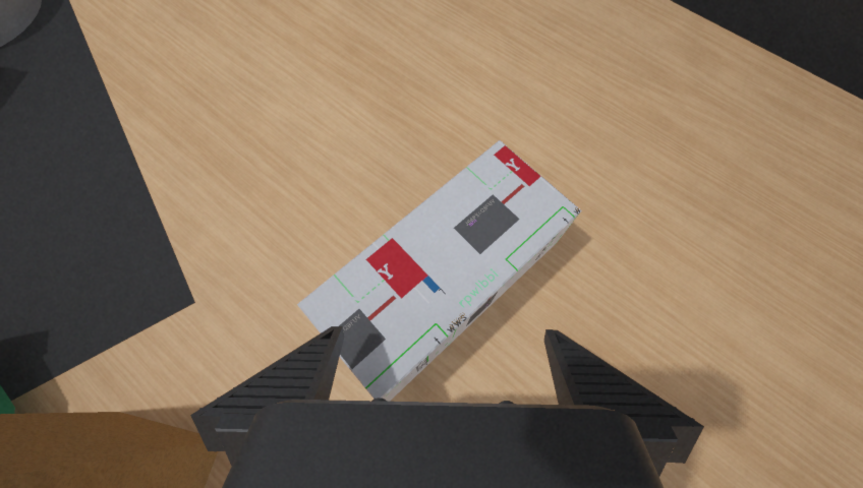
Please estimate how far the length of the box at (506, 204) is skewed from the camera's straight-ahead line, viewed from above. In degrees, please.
46
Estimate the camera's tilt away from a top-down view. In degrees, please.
21
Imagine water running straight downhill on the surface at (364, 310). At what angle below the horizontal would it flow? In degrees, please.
0
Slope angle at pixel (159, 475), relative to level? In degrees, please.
90
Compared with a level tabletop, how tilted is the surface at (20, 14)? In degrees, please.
90
